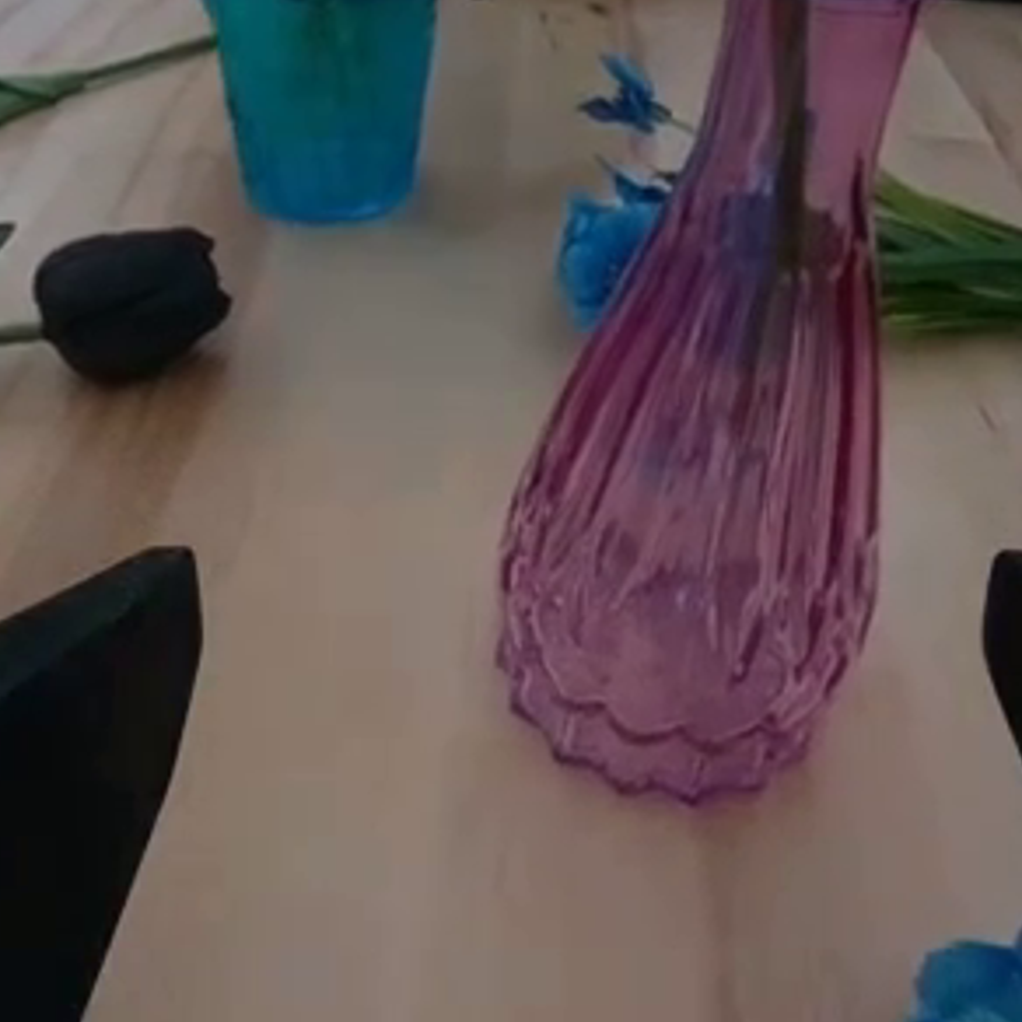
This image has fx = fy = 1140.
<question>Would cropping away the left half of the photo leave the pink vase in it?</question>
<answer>Yes.</answer>
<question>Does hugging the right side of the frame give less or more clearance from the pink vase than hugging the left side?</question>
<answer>Less.</answer>
